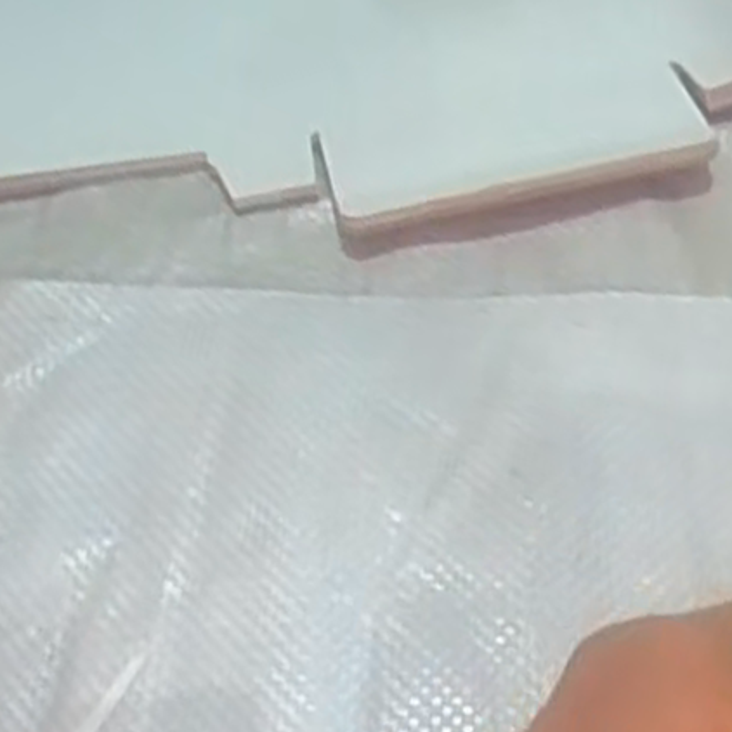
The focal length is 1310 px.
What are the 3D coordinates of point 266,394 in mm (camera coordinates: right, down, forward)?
(-30, 8, 393)

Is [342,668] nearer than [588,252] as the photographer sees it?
Yes

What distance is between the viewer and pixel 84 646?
35.3 centimetres

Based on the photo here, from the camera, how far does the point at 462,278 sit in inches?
16.46

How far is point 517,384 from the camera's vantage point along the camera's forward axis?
38.6 centimetres

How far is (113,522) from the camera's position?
372 mm

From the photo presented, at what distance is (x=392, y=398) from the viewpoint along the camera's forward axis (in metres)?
0.39

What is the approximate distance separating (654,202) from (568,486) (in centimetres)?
11.5

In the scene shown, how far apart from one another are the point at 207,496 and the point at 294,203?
0.374 feet

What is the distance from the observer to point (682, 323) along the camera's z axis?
1.301 feet

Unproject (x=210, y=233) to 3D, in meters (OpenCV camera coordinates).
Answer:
(-0.052, -0.045, 0.439)

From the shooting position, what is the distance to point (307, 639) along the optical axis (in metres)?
0.35

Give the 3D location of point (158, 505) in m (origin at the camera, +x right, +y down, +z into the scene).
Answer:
(-0.058, 0.039, 0.374)

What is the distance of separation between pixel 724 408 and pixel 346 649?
12.9 centimetres

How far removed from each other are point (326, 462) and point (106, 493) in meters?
0.06

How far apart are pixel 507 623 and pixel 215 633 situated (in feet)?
0.25

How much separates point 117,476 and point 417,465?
0.09 m

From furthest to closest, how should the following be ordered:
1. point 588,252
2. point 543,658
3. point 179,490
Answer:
1. point 588,252
2. point 179,490
3. point 543,658

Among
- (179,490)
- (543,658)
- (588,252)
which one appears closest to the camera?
(543,658)

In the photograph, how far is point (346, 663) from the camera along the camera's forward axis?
1.130 ft

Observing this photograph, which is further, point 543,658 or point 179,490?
point 179,490

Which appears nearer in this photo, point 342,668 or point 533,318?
point 342,668

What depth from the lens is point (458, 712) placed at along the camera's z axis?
0.34 m
